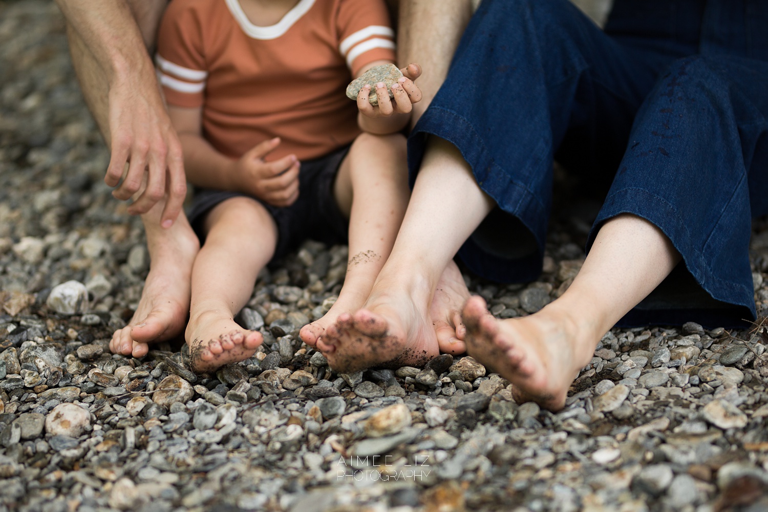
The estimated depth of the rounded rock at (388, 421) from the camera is 1.18 m.
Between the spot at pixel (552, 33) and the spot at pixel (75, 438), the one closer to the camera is the spot at pixel (75, 438).
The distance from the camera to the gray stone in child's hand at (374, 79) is 1.43 m.
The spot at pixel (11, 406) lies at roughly 1.32 m from the camera.
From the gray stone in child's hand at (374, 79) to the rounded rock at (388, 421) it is 0.53 m.
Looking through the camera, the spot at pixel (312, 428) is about 1.21 m away.
